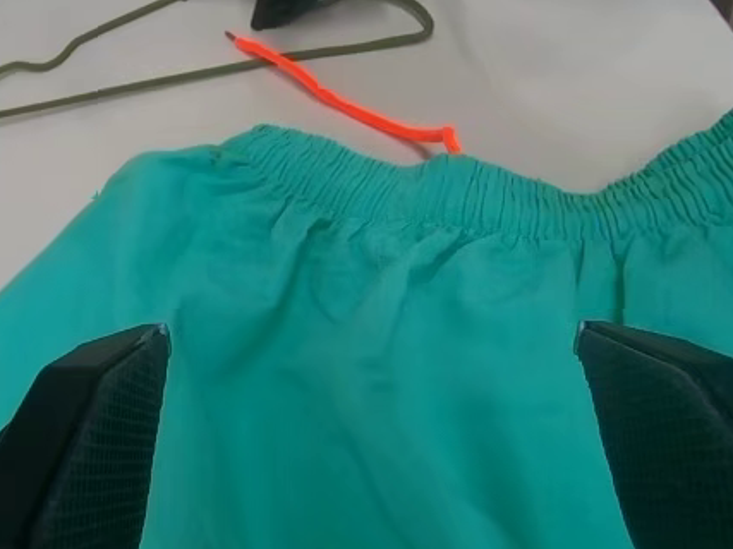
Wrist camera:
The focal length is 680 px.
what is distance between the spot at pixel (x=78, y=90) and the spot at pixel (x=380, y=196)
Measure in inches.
~8.6 inches
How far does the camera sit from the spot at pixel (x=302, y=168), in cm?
About 25.4 centimeters.
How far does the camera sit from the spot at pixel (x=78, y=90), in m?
Roughly 0.367 meters from the viewpoint.
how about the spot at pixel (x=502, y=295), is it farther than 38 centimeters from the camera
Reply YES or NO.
NO
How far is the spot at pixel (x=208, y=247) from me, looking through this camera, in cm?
24.1 centimeters.
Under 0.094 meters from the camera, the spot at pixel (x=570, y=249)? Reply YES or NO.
NO
